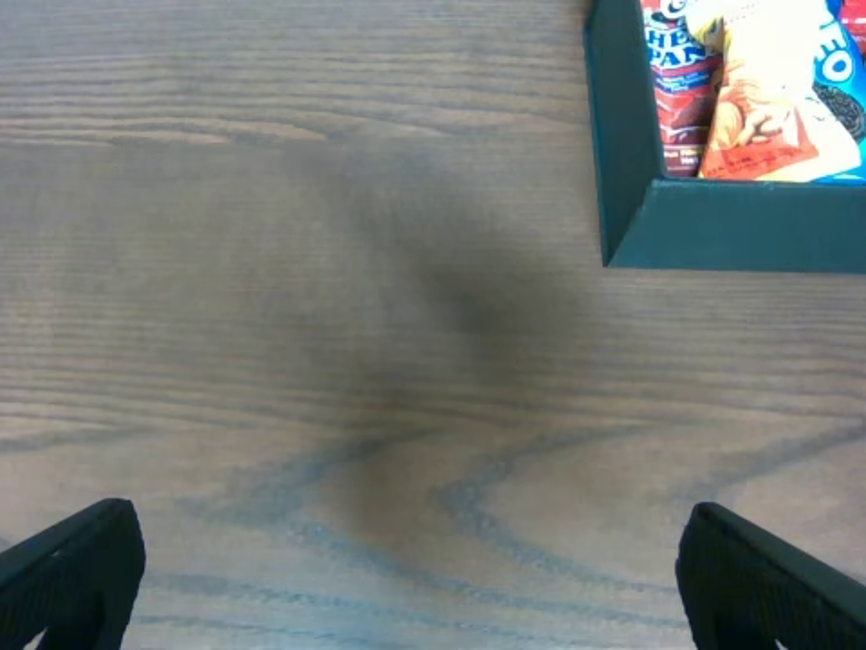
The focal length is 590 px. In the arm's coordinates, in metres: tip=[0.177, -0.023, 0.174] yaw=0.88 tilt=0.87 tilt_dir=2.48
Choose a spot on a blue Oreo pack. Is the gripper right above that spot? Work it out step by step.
Blue Oreo pack: pixel (839, 69)
Going straight down, the gripper lands at: (417, 564)
Gap right in the picture ≈ 0.199 m
Gap up in the picture ≈ 0.213 m
Picture right, in the arm's axes = (cos(yaw), sin(yaw)) = (cos(0.88), sin(0.88)) = (0.637, 0.771)
Picture up, in the arm's axes = (-sin(yaw), cos(yaw)) = (-0.771, 0.637)
Move = gap right × picture right + gap up × picture up = 0.199 × (0.637, 0.771) + 0.213 × (-0.771, 0.637) = (-0.037, 0.289) m
New position = tip + move = (0.177, -0.023) + (-0.037, 0.289) = (0.140, 0.266) m
Length of the move = √((-0.037)² + 0.289²) = 0.291 m
Lined up (within 0.02 m)? 0.291 ≥ 0.02, so no
